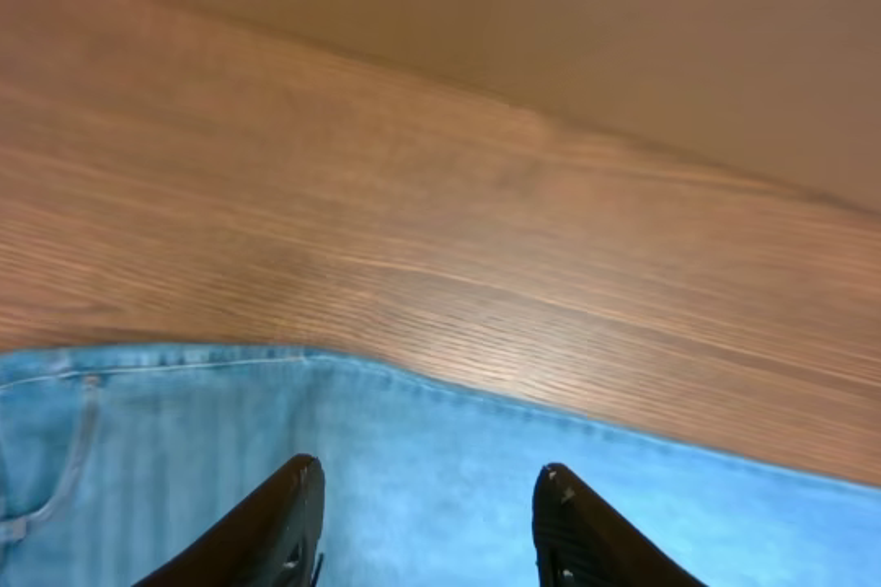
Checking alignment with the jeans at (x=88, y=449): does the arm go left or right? left
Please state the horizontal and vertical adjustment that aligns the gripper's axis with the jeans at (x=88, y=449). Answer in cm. 24.1 centimeters to the left; 18.8 centimeters down
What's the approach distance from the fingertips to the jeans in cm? 21.2 centimeters
